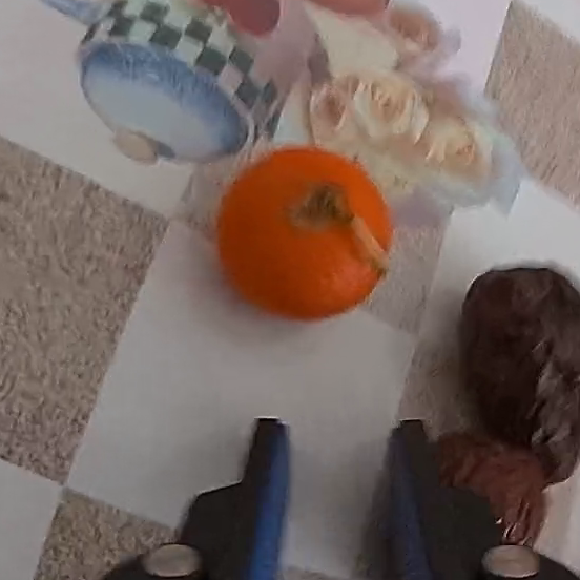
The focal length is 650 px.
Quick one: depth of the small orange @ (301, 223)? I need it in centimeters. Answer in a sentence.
The distance between the lens and the small orange @ (301, 223) is 12.1 centimeters.
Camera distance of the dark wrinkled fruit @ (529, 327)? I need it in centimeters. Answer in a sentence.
The distance from the camera to the dark wrinkled fruit @ (529, 327) is 13.7 centimeters.
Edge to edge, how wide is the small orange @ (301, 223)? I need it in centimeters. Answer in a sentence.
Width-wise, the small orange @ (301, 223) comes in at 3.5 centimeters.
